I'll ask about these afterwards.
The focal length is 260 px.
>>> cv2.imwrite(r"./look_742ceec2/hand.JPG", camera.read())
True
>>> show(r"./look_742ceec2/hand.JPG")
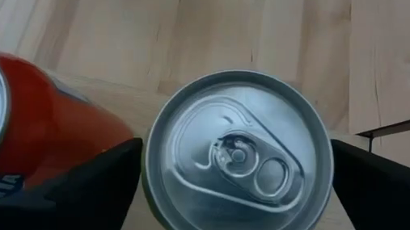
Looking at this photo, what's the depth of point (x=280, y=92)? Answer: Around 99 millimetres.
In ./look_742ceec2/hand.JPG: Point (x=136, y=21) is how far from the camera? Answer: Around 283 millimetres.
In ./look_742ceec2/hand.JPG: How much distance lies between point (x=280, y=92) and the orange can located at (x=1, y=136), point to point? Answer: Around 107 millimetres.
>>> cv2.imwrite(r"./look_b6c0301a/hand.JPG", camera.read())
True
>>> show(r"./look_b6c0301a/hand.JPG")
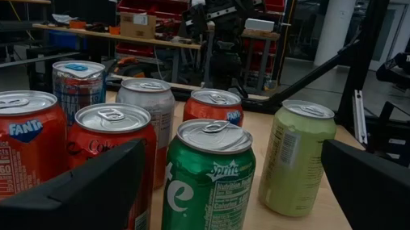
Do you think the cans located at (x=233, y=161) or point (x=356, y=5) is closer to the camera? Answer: The cans located at (x=233, y=161).
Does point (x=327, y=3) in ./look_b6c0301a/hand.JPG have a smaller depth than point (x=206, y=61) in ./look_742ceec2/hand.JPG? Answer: No.
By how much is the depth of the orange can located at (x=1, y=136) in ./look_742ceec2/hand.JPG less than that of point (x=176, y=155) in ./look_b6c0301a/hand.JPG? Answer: 81 millimetres.
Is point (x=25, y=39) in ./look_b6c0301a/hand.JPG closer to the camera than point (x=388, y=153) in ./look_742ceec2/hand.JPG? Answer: No.
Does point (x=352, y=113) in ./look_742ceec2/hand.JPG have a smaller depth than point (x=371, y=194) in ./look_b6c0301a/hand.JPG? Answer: No.
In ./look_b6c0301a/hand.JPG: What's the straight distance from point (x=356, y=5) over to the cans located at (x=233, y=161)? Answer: Around 4888 millimetres.
